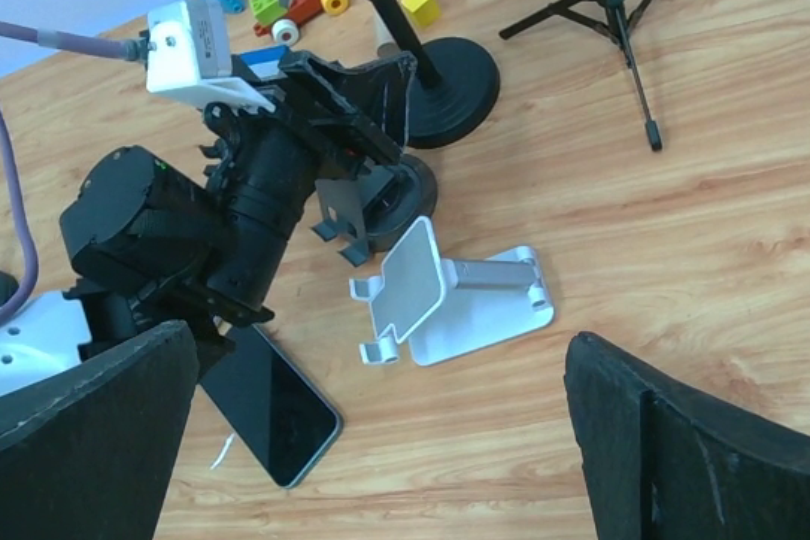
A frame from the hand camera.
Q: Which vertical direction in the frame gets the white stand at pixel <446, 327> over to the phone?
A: down
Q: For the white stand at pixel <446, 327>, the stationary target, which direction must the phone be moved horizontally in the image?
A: right
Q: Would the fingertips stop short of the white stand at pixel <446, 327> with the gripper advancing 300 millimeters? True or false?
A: False
